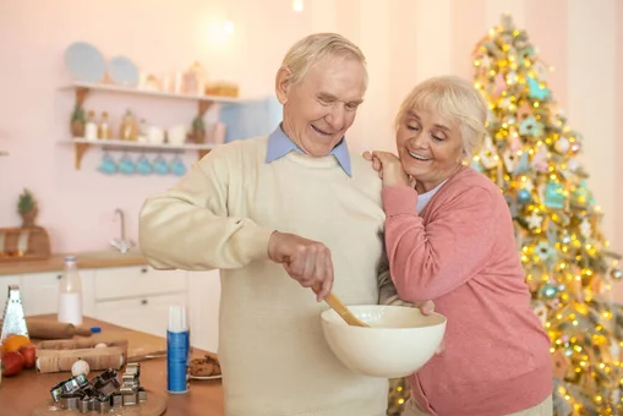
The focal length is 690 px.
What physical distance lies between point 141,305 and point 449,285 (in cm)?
301

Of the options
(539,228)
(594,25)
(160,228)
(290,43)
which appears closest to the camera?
(160,228)

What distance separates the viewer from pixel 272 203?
1323 millimetres

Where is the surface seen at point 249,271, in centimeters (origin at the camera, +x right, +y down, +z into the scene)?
(-12, 12, 131)

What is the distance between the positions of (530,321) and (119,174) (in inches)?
141

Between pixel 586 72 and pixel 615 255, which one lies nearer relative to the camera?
pixel 615 255

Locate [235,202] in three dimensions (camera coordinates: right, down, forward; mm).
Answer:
(-144, -11, 1322)

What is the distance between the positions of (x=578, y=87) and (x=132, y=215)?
2930 millimetres

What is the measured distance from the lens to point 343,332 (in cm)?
117

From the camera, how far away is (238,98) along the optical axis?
4951mm

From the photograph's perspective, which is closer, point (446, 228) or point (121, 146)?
point (446, 228)

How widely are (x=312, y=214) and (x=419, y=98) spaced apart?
0.37 meters

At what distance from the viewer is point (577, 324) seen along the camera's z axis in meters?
3.02

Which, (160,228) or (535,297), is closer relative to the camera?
(160,228)

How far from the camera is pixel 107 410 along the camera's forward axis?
1.50m

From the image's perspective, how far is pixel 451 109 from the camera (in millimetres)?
1459

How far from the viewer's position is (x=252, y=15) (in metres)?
5.21

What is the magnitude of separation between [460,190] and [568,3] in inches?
119

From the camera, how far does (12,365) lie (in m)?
1.80

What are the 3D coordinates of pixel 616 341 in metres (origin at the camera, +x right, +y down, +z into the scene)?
(1.38, 0.61, 3.14)

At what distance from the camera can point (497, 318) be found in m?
1.47

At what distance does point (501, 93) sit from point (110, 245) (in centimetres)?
270

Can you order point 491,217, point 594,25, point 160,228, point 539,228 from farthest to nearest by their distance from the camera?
point 594,25 > point 539,228 > point 491,217 > point 160,228
